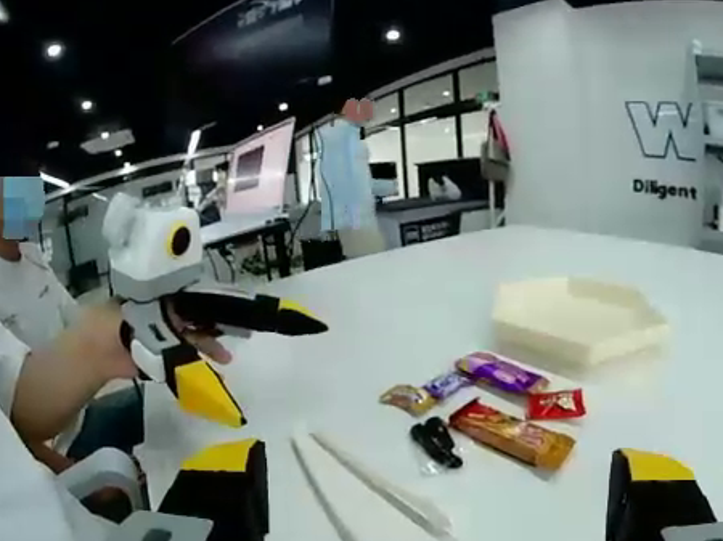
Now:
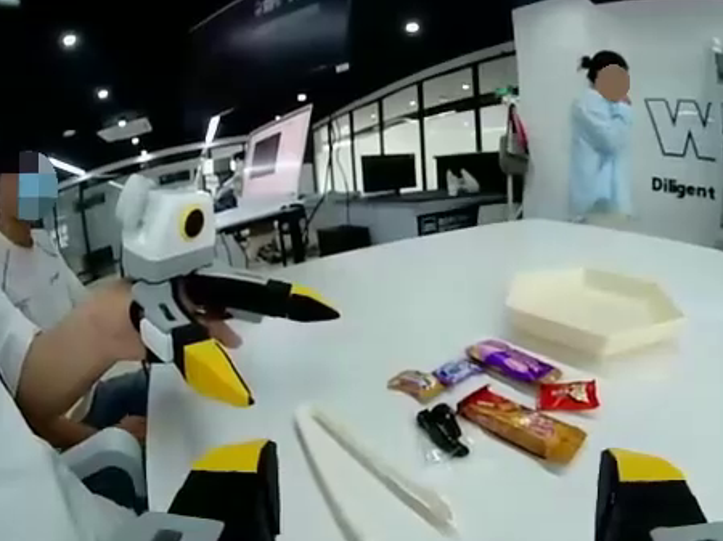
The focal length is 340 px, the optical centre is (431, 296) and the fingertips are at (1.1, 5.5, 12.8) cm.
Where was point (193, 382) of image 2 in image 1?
[186, 403]
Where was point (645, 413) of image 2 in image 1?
[632, 418]
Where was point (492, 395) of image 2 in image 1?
[482, 407]
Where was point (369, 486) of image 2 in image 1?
[368, 499]
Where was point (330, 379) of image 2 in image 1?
[321, 395]
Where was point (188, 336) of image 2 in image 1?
[179, 357]
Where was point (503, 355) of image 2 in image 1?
[491, 367]
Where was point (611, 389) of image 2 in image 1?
[597, 396]
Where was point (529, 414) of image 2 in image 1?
[518, 425]
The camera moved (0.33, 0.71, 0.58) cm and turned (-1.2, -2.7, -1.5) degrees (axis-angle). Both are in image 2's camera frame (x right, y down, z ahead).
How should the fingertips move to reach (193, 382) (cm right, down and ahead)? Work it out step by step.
In image 1: (186, 403)
Lens distortion: too large to triangulate
Depth by eye ≈ 14.6 cm
Right of the camera ≈ -12.8 cm
Down from the camera ≈ 4.7 cm
Offset = (right, down, depth) - fingertips = (-12.8, 4.7, 14.6) - (1.1, 5.5, 12.8) = (-13.9, -0.8, 1.8) cm
Between the fingers? no
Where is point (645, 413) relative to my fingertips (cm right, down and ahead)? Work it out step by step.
In image 1: (632, 418)
Lens distortion: too large to triangulate
Depth by eye ≈ 20.3 cm
Right of the camera ≈ 15.6 cm
Down from the camera ≈ 8.6 cm
Offset = (right, down, depth) - fingertips = (15.6, 8.6, 20.3) - (1.1, 5.5, 12.8) = (14.5, 3.1, 7.5) cm
Between the fingers? no
